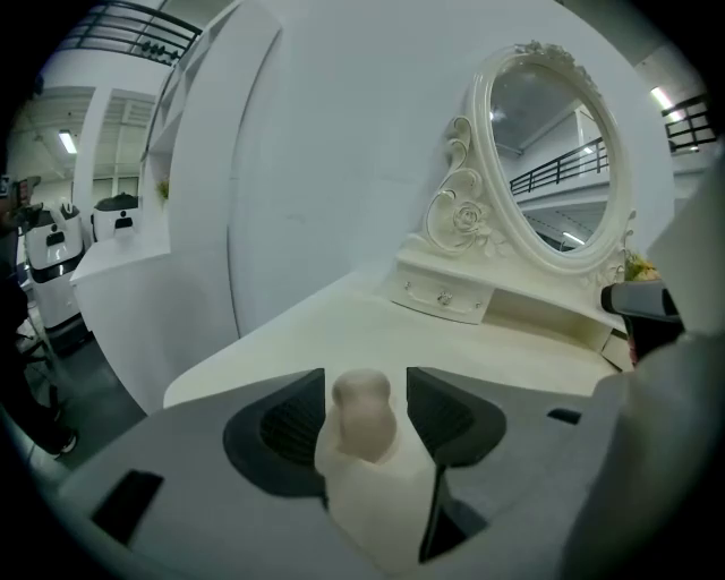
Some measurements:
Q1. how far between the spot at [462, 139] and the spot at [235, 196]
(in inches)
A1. 29.8 in

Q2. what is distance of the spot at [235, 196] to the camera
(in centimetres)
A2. 52.1 cm

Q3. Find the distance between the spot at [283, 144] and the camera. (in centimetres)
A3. 41.7 cm

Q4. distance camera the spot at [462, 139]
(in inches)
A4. 10.4 in

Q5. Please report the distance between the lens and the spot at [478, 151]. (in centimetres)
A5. 26.0 cm

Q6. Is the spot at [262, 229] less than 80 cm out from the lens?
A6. yes

